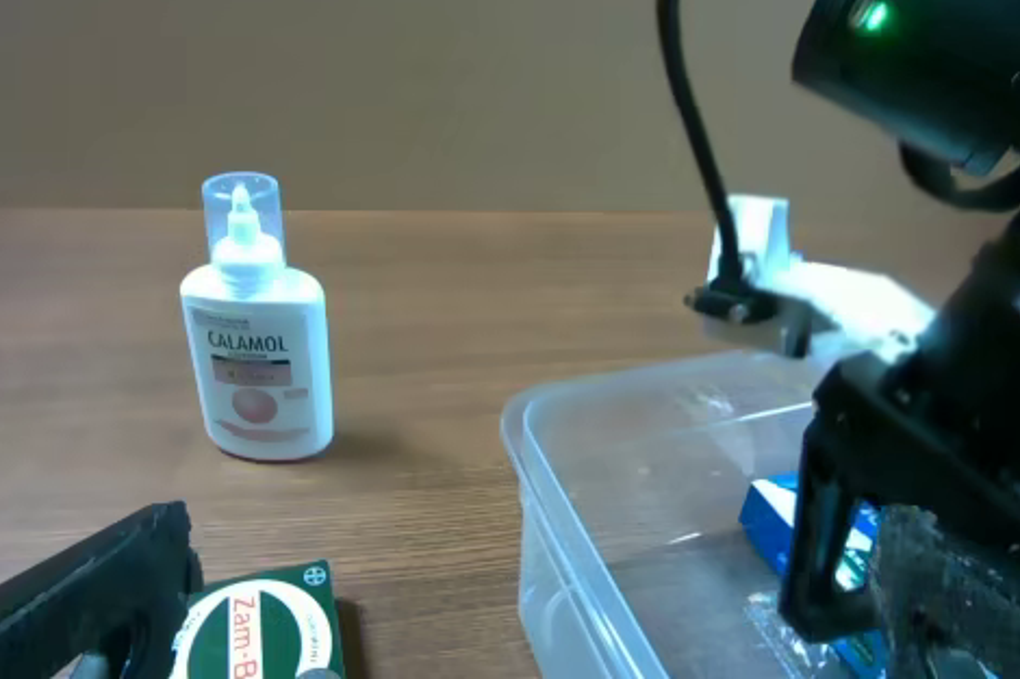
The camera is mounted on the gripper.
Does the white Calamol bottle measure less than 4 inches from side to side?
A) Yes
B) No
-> A) Yes
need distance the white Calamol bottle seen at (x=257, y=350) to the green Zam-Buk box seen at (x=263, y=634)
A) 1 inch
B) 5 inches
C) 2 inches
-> B) 5 inches
